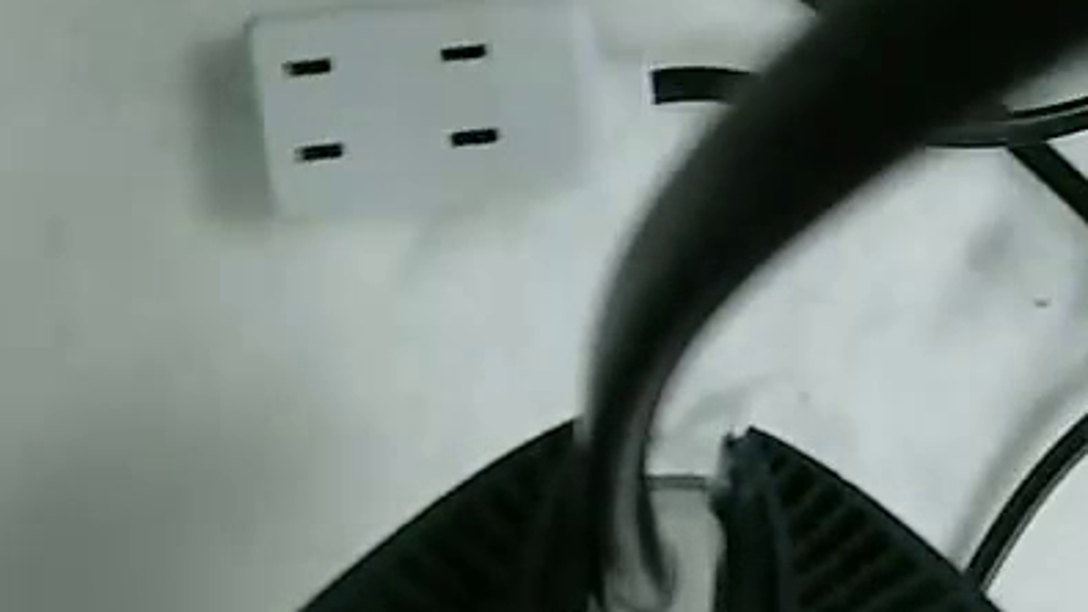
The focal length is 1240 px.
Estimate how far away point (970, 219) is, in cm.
19.6
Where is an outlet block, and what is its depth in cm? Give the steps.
Position in the image: (417, 111)
Edge pixels: (256, 121), (592, 101)
Span in pixels = sqrt((592 - 256)^2 + (121 - 101)^2) = 337 px
True span: about 4.9 cm
Depth = focal length * true span / span in pixels = 1240 * 4.9 / 337 = 18.0 cm
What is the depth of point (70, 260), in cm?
19.2
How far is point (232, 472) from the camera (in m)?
0.195
